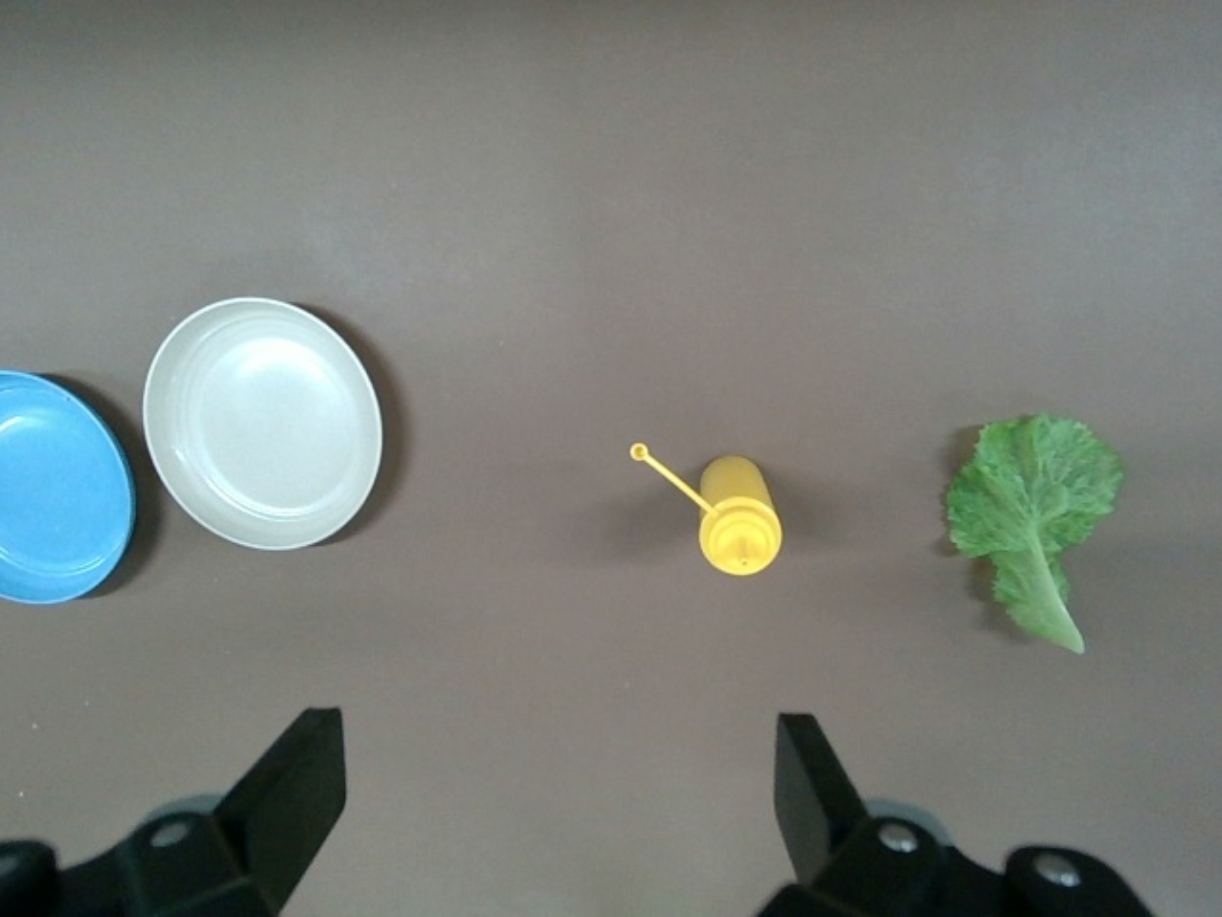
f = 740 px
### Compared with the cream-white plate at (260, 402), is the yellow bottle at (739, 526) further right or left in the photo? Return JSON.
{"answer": "right"}

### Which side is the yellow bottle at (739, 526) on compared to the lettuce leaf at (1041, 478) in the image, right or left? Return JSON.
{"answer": "left"}

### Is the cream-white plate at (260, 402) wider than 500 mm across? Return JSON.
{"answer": false}

